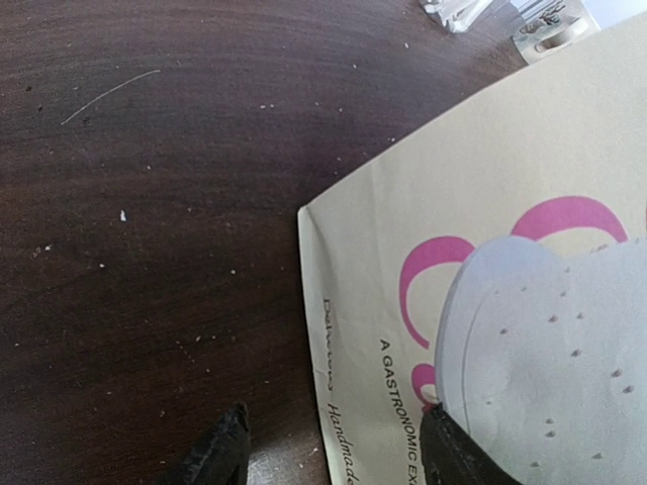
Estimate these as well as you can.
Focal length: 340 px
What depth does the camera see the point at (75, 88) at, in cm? 11.3
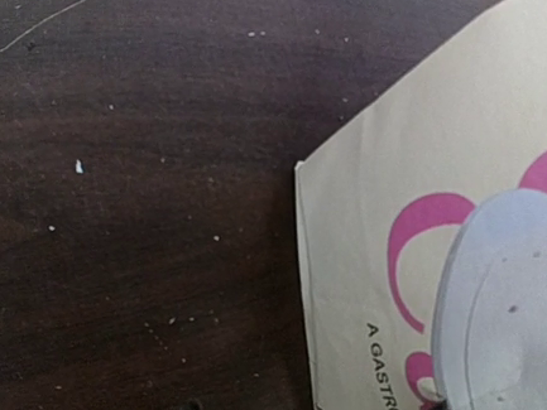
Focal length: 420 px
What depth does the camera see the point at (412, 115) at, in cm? 9.7
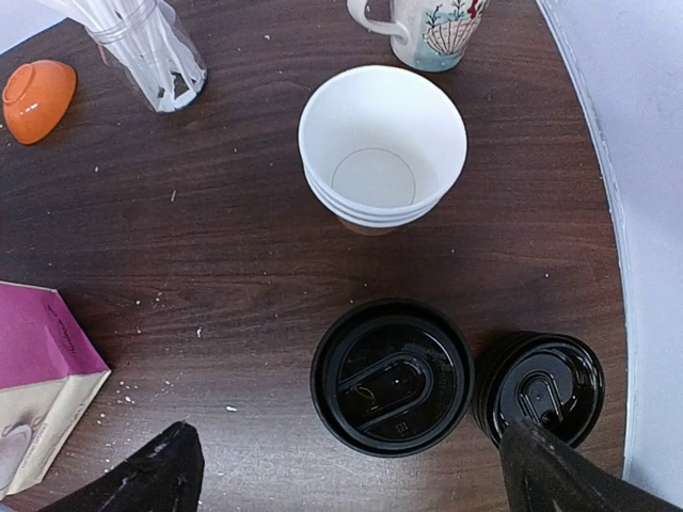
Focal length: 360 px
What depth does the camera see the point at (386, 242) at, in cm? 28.9
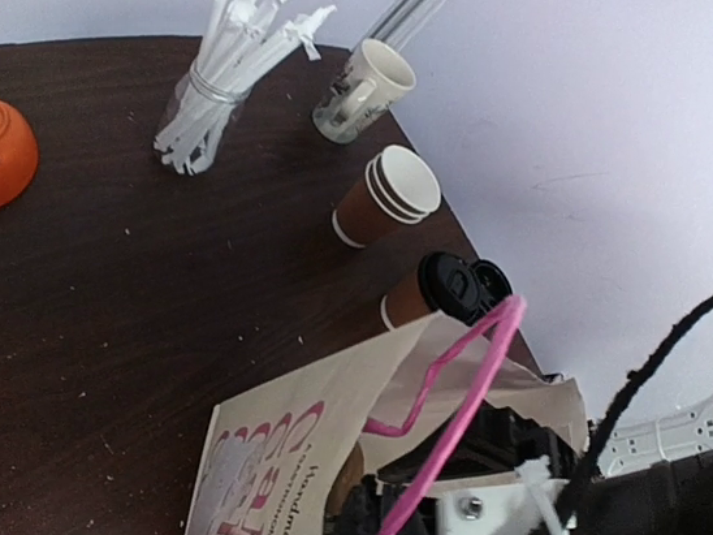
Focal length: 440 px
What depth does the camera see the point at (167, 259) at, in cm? 39.5
